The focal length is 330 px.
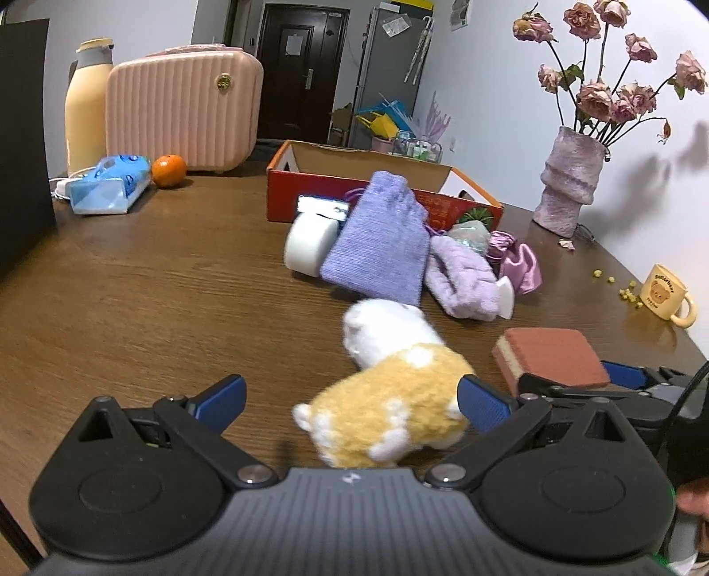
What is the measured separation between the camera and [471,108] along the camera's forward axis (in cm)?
157.7

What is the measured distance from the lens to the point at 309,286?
0.32m

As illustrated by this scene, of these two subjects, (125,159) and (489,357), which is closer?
(489,357)

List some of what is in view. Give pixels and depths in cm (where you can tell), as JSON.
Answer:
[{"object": "pink case", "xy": [186, 120], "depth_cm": 47.4}, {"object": "yellow-and-white plush lamb", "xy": [390, 395], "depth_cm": 16.1}, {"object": "tissue pack", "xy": [109, 184], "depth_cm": 35.2}, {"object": "flask", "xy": [87, 102]}, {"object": "wooden table", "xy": [133, 301], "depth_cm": 25.3}]

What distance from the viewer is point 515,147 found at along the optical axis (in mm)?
1169

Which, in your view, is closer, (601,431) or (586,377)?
(601,431)

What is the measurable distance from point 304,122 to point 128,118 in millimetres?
4465

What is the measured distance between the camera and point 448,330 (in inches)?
11.71

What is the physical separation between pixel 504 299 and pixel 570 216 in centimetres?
47.3

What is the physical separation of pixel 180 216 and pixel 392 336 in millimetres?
349

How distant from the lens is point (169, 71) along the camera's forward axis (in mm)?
413

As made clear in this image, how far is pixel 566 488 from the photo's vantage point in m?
0.05

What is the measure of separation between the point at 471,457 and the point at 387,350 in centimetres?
13.4

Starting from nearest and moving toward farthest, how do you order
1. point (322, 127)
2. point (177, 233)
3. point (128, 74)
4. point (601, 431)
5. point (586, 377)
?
point (601, 431) → point (586, 377) → point (177, 233) → point (128, 74) → point (322, 127)

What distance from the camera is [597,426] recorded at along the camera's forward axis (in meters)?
0.08

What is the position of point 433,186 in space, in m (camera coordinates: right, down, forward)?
(0.162, -0.220, 0.629)

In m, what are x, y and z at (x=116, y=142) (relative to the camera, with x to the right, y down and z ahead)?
(-0.455, -0.295, 0.467)

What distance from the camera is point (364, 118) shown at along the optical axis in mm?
2587
